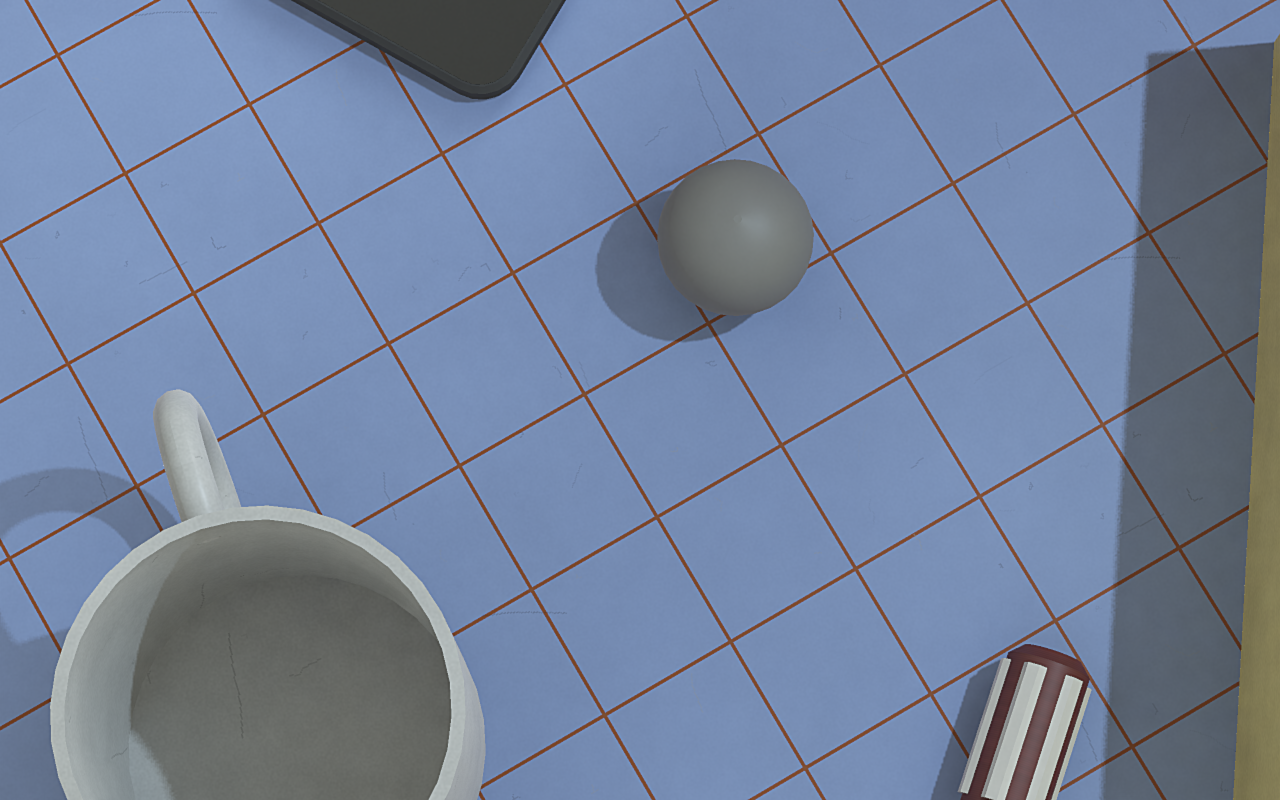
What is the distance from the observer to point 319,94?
2.702 feet

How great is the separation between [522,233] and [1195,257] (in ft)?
0.55

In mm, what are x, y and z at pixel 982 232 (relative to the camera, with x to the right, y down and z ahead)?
(85, -41, 817)

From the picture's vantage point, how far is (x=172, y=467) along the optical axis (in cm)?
72.3

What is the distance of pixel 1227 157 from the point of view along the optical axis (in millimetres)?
821

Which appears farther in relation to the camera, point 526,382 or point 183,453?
point 526,382

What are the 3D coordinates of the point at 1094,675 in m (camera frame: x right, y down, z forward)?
(0.110, 0.066, 0.797)

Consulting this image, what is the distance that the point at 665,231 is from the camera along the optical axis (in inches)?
31.07

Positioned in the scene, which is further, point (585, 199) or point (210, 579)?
point (585, 199)

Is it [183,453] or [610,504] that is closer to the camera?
[183,453]

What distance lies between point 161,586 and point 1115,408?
237mm

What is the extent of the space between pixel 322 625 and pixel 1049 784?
0.18m

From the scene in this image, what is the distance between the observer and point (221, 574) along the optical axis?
30.27 inches

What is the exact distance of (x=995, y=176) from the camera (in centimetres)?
82.0

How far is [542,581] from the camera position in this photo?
801 millimetres

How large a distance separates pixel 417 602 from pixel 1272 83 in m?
0.26

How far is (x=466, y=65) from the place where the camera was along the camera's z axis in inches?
32.14
